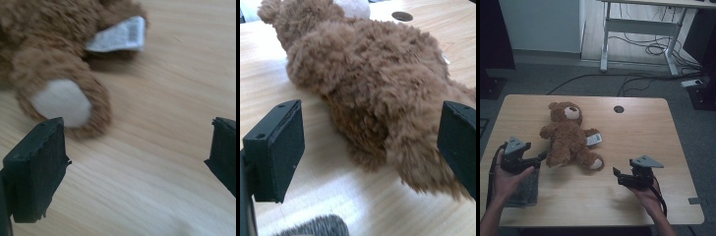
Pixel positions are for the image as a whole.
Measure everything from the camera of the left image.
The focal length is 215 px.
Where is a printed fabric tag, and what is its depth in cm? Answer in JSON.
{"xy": [118, 34], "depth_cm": 23.8}
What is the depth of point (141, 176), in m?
0.168
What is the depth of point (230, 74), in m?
0.235
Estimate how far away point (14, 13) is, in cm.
20.9
